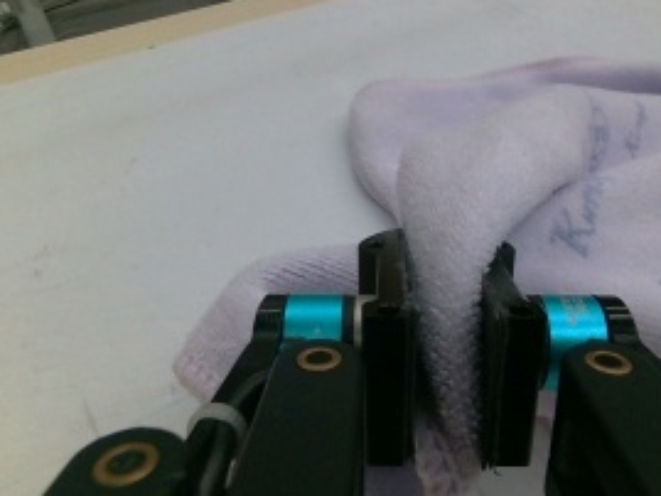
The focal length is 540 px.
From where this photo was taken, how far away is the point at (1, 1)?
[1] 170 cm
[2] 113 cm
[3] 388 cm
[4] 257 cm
1

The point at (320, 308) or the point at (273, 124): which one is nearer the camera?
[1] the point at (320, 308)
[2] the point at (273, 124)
1

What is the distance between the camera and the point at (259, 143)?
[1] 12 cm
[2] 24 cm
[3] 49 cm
2

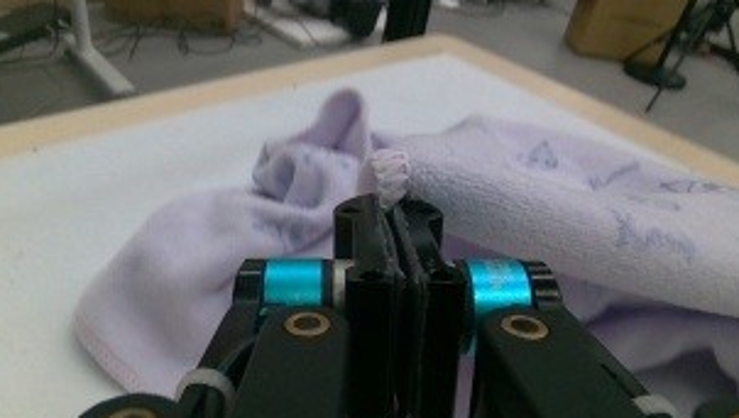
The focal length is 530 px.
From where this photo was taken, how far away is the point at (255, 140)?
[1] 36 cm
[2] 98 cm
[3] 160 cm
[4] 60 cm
1

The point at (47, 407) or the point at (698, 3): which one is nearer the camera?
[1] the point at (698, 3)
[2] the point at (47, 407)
2

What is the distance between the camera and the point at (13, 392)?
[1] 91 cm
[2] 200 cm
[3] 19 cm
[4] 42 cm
3

